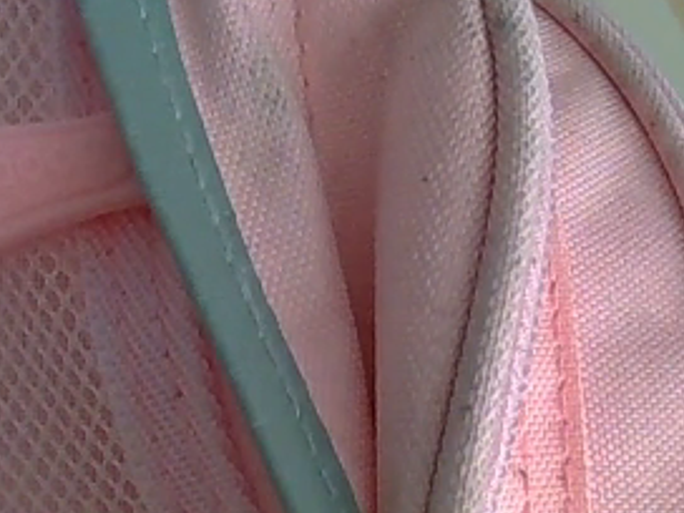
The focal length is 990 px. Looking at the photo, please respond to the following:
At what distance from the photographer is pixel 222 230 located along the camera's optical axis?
0.311ft

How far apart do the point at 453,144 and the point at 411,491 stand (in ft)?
0.109

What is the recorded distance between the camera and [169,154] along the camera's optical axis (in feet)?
0.320

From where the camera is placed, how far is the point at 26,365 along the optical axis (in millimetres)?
109

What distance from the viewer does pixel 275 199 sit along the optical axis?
100 millimetres

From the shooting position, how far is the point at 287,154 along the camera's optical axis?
10.3 centimetres

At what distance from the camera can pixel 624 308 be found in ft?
0.378

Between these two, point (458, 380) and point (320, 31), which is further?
point (320, 31)

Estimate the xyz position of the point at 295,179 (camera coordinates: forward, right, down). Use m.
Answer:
(0.102, -0.005, -0.008)

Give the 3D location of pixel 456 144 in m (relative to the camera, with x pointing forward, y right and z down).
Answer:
(0.094, 0.011, -0.010)

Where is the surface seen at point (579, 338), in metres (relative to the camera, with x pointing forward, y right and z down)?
(0.112, 0.027, 0.009)

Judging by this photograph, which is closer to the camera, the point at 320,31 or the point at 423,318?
the point at 423,318

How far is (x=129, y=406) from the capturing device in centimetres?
10.4

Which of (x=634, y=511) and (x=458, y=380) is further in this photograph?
(x=634, y=511)

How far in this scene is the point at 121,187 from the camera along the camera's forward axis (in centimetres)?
10.4

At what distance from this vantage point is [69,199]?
10.6cm

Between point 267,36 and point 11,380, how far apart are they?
0.046m

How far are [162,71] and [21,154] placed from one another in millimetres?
20

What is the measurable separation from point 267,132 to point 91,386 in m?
0.033

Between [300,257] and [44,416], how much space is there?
3.4 cm
